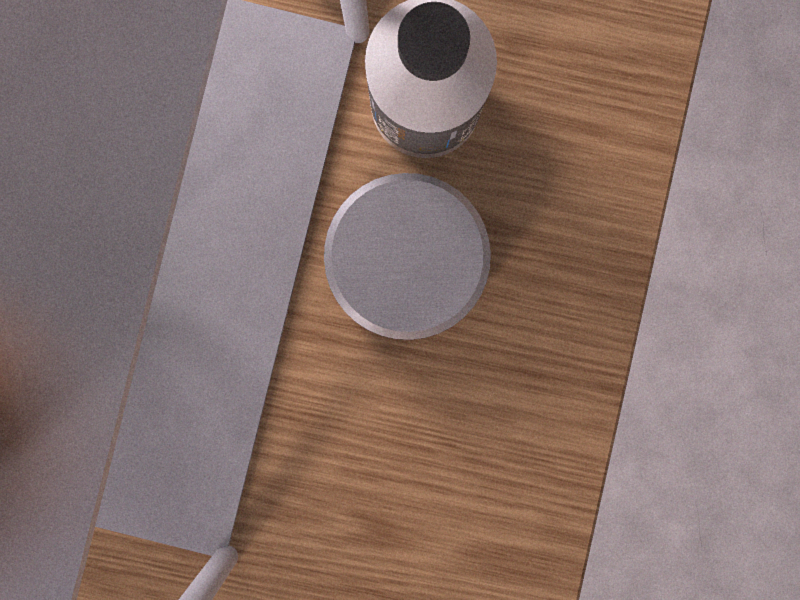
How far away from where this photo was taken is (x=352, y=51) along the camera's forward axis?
1.899 feet

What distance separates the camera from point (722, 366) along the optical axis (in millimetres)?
1405

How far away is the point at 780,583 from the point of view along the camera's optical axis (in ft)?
4.598

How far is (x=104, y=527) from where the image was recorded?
57.3 cm

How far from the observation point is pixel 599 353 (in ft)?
1.900

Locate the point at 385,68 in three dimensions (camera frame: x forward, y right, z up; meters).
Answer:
(0.470, -0.006, 0.101)

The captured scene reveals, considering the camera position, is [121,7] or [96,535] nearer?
[121,7]

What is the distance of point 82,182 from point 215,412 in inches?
13.05

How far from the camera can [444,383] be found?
57.9cm

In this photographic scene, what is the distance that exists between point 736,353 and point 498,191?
92.0 centimetres

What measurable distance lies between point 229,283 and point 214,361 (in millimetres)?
42

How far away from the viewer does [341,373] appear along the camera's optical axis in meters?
0.579

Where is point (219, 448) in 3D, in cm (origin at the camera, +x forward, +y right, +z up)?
(57.3, -9.6, -7.9)

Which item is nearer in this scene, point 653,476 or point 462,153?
point 462,153

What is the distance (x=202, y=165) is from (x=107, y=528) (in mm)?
200

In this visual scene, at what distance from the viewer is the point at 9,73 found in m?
0.255

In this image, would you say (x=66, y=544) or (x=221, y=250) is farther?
(x=221, y=250)
